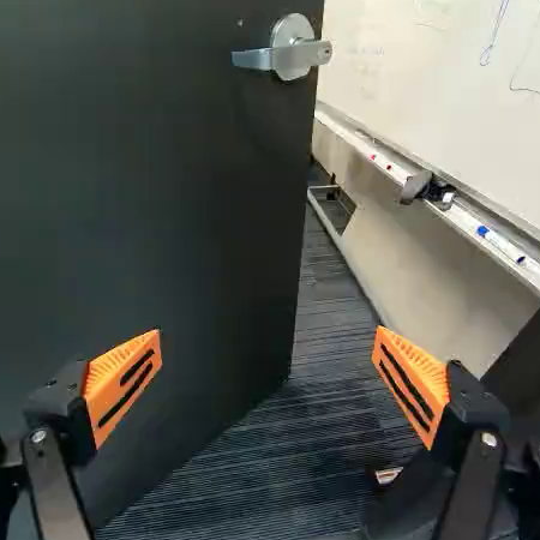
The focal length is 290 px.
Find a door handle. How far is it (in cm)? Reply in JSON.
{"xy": [292, 48], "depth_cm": 38.0}
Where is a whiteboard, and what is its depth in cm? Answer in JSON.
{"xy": [466, 53], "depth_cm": 66.2}
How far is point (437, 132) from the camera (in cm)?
78.9
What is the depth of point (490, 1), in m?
0.581
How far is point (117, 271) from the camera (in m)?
0.435
